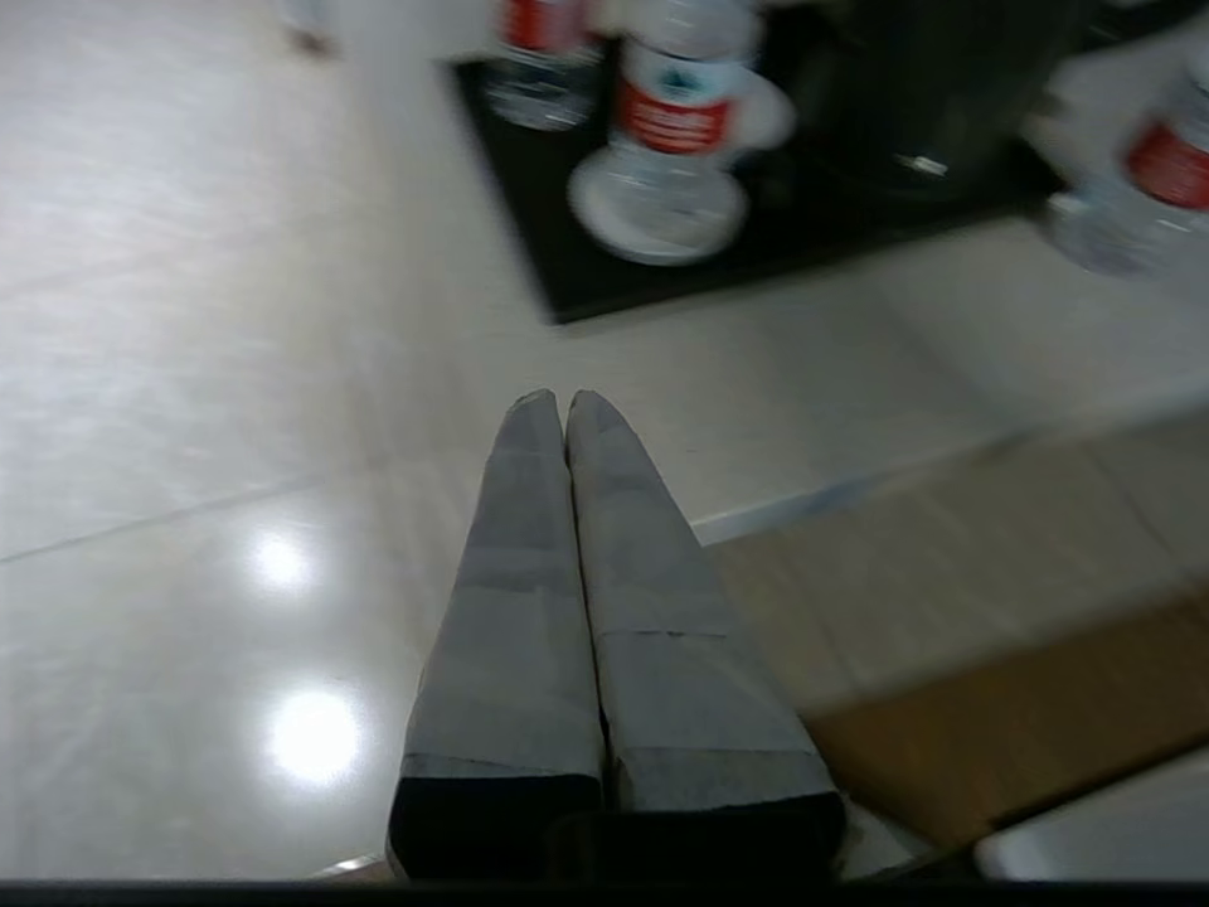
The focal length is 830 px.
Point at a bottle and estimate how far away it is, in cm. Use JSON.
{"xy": [543, 67], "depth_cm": 53.6}
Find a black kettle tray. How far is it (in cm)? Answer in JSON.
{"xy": [812, 228], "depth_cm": 53.4}
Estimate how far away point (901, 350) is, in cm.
49.7
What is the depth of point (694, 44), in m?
0.421
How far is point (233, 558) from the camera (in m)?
1.365
